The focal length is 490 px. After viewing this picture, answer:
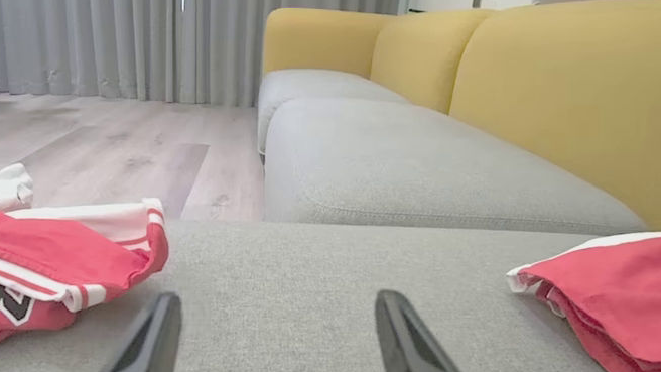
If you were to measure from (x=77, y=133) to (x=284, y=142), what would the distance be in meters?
1.77

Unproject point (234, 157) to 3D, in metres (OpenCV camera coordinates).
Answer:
(-0.449, -0.129, 2.309)

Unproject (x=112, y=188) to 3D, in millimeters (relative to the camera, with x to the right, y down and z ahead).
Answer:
(-785, 3, 1723)

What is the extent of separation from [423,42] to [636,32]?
1.18 meters

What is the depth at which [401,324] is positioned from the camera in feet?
0.30

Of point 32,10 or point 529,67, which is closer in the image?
point 529,67

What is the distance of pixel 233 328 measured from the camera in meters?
0.29

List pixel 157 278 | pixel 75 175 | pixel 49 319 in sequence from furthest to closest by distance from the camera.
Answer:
pixel 75 175
pixel 157 278
pixel 49 319

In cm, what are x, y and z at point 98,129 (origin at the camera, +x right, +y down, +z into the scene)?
(-124.7, -30.9, 260.4)

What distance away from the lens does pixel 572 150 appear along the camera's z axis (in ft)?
3.58

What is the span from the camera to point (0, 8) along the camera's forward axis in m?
3.42

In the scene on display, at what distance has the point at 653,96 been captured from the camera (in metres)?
0.90

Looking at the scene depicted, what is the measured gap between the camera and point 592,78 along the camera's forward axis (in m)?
1.07

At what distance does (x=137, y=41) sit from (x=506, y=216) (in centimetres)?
350.2

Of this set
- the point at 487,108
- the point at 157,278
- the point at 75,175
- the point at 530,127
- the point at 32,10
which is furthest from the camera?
the point at 32,10

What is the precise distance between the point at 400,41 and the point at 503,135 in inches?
45.94

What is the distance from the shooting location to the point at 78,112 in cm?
305.6

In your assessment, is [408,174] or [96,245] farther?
[408,174]

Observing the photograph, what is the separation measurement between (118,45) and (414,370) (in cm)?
400.2

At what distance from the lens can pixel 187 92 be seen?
3772 mm

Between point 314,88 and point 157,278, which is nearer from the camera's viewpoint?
point 157,278

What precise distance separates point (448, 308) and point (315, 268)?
10.3cm

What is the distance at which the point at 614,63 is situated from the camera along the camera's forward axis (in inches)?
40.14
